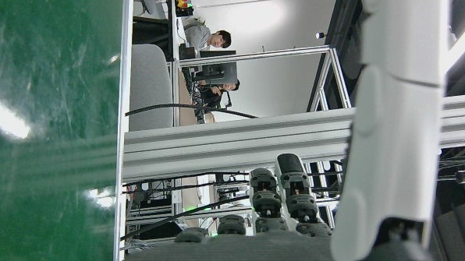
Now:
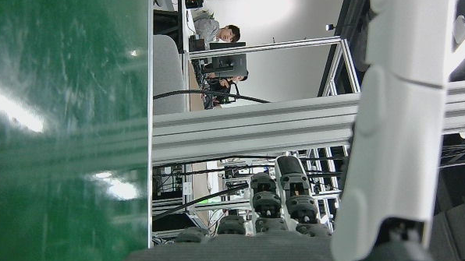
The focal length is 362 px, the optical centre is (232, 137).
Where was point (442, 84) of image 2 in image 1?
moved
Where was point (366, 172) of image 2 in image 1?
moved
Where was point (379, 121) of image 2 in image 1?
moved
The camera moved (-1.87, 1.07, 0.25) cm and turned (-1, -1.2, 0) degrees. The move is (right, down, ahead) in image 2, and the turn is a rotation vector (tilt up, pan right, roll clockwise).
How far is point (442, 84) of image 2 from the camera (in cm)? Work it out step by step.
Match in image 1: it moved, so can't triangulate
Estimated depth ≈ 19.6 cm
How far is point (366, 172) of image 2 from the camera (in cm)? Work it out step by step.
Match in image 1: it moved, so can't triangulate
Estimated depth ≈ 19.7 cm
